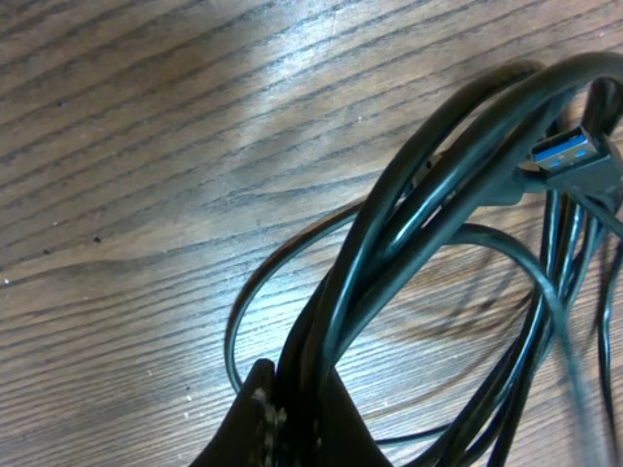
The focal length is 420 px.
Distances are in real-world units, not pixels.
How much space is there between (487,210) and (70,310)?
0.17 metres

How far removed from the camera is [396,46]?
0.14 meters

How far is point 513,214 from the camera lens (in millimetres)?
179

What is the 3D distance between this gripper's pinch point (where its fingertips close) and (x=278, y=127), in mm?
84

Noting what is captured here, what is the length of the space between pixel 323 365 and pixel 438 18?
11.6 centimetres

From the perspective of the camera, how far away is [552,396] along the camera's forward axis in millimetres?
244

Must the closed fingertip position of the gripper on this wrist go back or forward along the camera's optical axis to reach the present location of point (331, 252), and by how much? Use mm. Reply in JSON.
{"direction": "forward", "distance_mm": 73}

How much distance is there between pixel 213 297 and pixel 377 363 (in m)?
0.09

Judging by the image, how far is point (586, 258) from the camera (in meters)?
0.19

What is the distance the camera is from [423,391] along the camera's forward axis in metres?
0.22

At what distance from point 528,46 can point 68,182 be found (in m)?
0.16

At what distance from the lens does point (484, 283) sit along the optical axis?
19.3 cm

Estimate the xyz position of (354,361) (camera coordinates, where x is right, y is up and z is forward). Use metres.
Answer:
(0.020, -0.060, 0.197)

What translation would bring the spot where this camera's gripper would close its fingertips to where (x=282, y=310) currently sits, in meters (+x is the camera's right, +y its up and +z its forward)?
(-0.010, 0.002, 0.081)

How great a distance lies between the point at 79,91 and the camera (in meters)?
0.12

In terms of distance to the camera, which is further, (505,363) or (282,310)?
(505,363)

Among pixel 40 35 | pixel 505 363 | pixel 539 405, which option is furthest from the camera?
pixel 539 405

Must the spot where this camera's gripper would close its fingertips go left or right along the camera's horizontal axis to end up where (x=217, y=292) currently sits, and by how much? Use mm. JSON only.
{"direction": "left", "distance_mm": 34}

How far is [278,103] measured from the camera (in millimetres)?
138

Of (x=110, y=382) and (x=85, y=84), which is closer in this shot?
(x=85, y=84)

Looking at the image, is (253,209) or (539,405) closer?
(253,209)

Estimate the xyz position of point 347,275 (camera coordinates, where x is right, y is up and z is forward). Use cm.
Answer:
(0.7, -0.9, 8.6)

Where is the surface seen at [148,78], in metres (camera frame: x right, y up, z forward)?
(-0.049, 0.047, 0.126)

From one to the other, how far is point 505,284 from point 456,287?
26mm

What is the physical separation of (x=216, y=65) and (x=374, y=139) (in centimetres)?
5.9

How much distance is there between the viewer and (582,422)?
0.26m

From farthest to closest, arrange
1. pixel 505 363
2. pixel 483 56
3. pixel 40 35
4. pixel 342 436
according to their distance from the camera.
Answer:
pixel 505 363 > pixel 483 56 > pixel 40 35 > pixel 342 436
